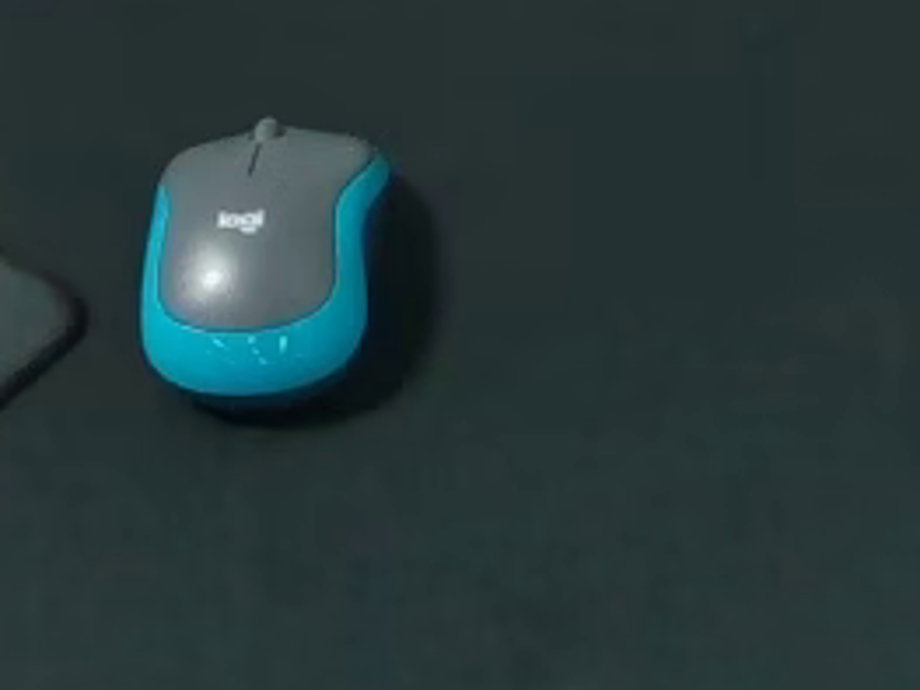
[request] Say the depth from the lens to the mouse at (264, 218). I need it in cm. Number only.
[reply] 50.1
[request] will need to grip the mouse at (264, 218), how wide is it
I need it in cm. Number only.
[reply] 5.5
